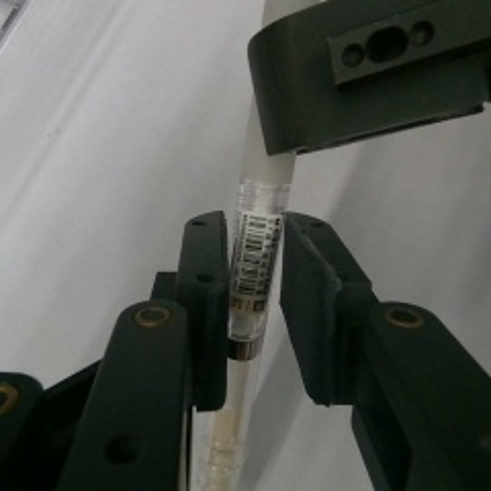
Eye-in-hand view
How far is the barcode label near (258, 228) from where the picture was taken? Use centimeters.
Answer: Somewhere near 9 centimeters.
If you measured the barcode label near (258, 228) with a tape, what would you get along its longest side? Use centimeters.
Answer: Around 2 centimeters, longest side.
